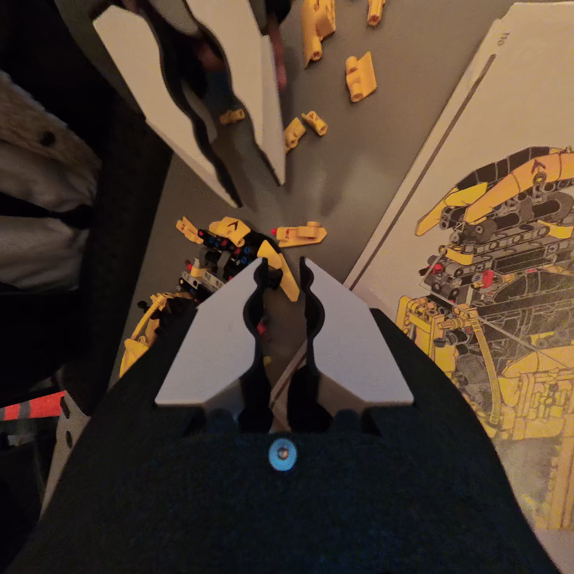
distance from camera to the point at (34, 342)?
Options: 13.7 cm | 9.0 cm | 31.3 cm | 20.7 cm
31.3 cm

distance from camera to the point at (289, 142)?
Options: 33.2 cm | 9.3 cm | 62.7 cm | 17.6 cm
17.6 cm

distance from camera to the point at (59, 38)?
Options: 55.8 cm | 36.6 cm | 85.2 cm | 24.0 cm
24.0 cm

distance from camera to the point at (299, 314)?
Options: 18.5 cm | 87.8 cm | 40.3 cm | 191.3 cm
18.5 cm

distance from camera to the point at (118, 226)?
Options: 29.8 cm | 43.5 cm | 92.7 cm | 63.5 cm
29.8 cm

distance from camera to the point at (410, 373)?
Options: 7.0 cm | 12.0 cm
7.0 cm

